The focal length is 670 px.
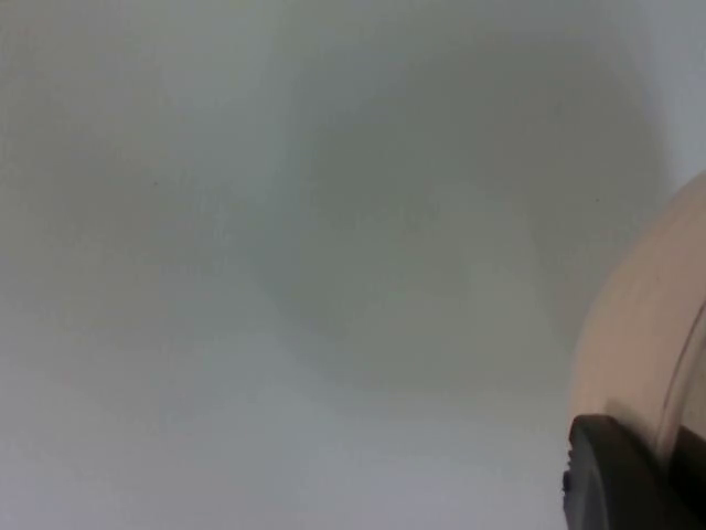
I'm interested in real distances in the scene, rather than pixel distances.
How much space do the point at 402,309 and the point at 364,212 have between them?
35 mm

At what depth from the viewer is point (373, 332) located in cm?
22.6

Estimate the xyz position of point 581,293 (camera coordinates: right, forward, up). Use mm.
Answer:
(79, 238, -6)

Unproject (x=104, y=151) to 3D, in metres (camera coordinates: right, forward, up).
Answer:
(-0.074, 0.200, 0.037)

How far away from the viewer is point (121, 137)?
0.20 meters

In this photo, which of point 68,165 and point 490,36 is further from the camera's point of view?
point 490,36

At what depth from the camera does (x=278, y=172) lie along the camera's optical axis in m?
0.21

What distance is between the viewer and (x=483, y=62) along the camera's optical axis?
22.4 cm

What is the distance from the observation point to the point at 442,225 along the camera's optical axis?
22.7cm

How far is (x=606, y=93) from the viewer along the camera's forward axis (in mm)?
235

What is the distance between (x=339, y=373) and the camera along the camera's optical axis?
8.84 inches

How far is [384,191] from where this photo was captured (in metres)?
0.22

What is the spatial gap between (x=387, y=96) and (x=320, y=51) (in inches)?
1.00

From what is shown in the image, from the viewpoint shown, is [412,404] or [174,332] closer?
[174,332]

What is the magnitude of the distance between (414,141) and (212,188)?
0.07 metres

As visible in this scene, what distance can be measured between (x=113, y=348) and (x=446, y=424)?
0.11 metres

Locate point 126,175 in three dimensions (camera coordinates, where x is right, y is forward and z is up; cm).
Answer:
(-6.9, 20.2, 3.0)

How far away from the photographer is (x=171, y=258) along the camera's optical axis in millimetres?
208

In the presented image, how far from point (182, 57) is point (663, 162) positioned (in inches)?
6.61

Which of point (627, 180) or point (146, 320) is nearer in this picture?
point (146, 320)

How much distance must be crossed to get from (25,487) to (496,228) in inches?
6.67
